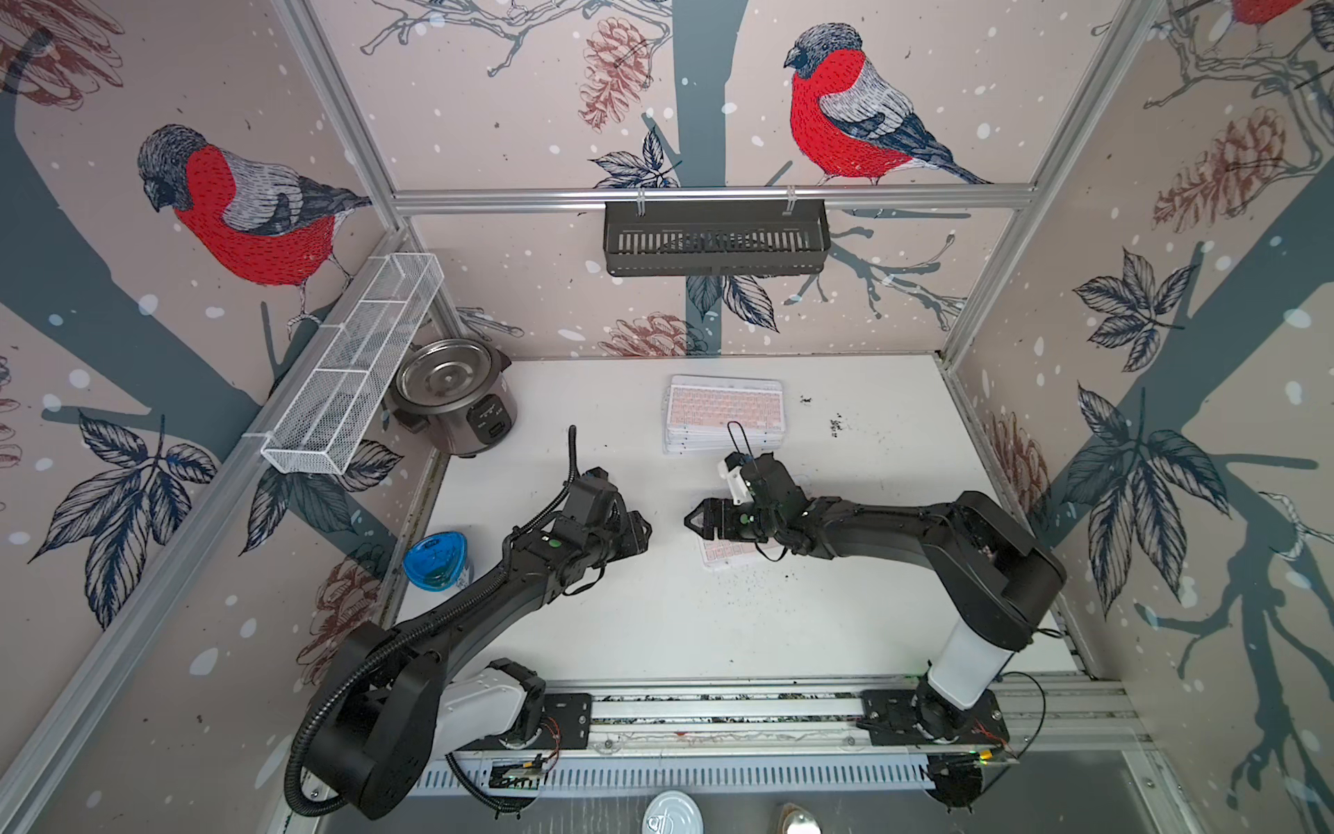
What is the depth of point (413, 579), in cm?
79.1
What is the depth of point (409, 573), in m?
0.793
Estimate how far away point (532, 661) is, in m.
0.813
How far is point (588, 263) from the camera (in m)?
1.088
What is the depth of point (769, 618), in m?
0.850
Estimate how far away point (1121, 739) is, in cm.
73.5
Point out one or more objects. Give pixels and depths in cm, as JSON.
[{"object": "silver rice cooker", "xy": [454, 390], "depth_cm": 100.6}, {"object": "white wire mesh shelf", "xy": [342, 379], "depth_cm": 77.3}, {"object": "black hanging basket", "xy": [641, 238], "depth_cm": 95.7}]
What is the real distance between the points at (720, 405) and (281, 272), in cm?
78.0
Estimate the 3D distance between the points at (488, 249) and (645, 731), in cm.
92.6
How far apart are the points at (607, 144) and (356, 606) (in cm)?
91.2
